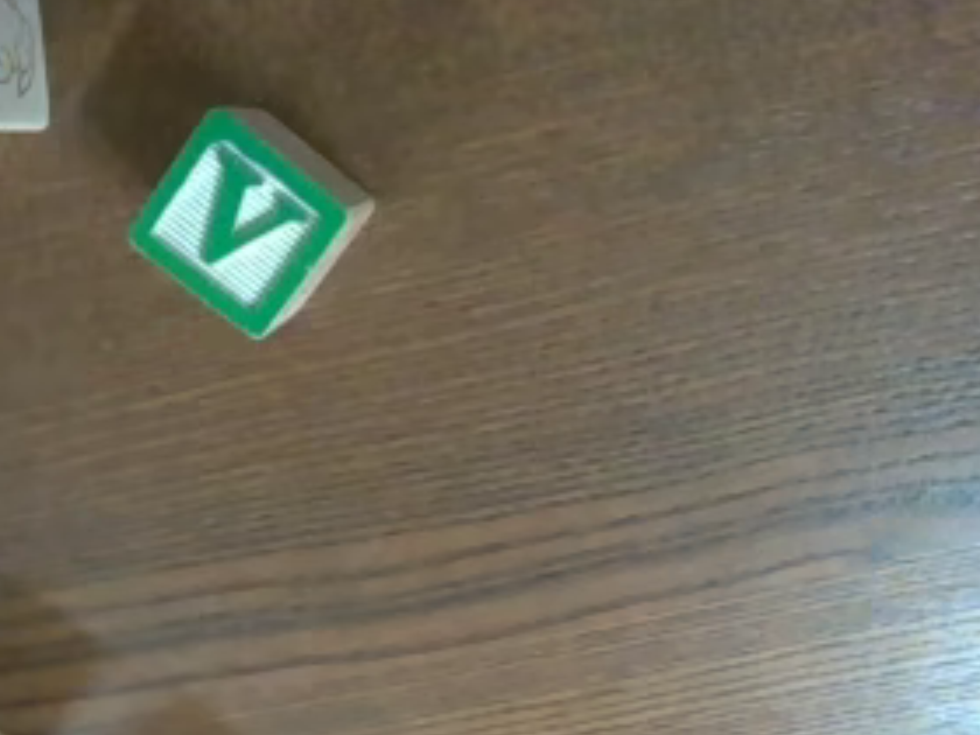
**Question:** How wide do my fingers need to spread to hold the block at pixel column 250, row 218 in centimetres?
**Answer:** approximately 3.2 cm

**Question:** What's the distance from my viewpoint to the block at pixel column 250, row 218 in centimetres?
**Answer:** approximately 20.2 cm

